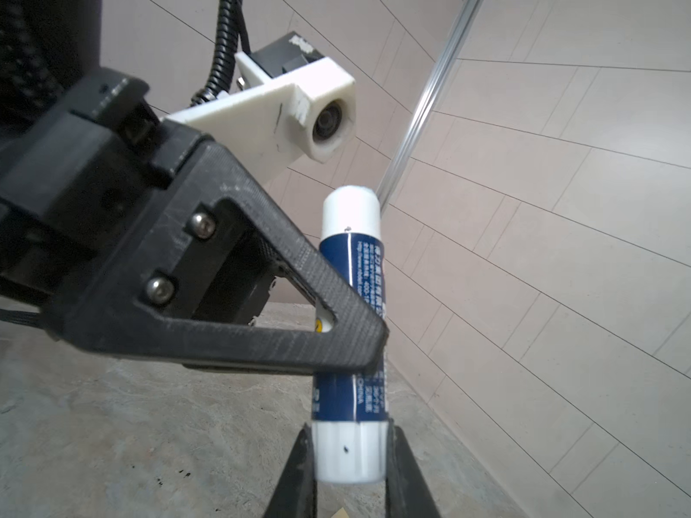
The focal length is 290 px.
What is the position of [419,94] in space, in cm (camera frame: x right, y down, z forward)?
(19.9, -40.9, 80.5)

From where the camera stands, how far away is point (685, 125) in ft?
1.486

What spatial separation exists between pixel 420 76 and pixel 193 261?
0.857 m

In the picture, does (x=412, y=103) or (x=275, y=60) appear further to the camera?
(x=412, y=103)

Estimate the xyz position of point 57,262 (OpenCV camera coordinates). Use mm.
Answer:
(-81, 1, 84)

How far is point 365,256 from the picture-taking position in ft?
0.333

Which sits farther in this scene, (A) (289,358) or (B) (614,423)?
(B) (614,423)

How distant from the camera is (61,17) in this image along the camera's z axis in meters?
0.120

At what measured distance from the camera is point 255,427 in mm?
406

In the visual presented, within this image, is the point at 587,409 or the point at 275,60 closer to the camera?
the point at 275,60

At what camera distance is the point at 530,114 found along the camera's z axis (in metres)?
0.622

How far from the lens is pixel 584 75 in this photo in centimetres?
56.2

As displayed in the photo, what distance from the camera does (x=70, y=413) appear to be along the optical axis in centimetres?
32.4

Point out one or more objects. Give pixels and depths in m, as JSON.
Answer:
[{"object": "blue-and-white glue stick", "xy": [340, 254], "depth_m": 0.102}]

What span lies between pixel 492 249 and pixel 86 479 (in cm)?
70.9

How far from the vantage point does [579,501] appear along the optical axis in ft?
1.488

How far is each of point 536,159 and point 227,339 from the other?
700 mm

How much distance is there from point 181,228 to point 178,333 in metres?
0.028
